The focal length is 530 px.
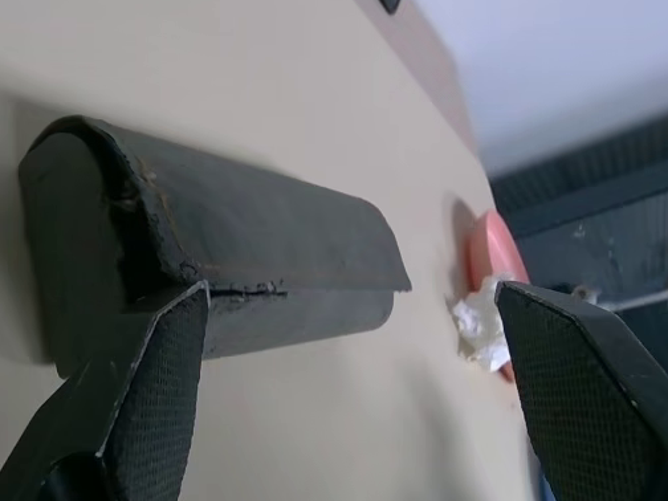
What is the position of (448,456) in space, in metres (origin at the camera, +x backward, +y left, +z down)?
(-0.314, -0.068, 0.124)

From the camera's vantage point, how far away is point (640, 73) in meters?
0.949

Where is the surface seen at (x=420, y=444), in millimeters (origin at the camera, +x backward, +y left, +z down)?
(-283, -47, 105)

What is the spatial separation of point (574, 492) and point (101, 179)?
0.105 m

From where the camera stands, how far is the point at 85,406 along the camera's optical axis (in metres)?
0.061

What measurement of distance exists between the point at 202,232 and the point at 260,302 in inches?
0.98

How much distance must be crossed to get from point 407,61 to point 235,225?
489 millimetres

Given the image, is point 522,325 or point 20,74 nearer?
point 522,325

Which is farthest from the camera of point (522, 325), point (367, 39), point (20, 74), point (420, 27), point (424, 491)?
point (420, 27)

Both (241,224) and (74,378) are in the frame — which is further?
(241,224)

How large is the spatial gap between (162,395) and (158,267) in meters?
0.036

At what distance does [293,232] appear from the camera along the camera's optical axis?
168mm

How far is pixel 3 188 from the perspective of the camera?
117 millimetres

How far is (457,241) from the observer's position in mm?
505

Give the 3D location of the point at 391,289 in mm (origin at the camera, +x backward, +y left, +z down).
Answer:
(-224, -24, 17)

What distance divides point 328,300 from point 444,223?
0.332 metres

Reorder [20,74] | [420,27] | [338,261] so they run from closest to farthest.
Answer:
1. [20,74]
2. [338,261]
3. [420,27]

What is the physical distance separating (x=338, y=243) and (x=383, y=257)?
41 mm

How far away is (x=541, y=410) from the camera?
0.088 meters

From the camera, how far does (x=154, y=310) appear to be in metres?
0.080

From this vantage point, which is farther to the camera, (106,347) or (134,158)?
(134,158)

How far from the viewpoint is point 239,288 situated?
0.123 meters

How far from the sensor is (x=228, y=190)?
148 mm
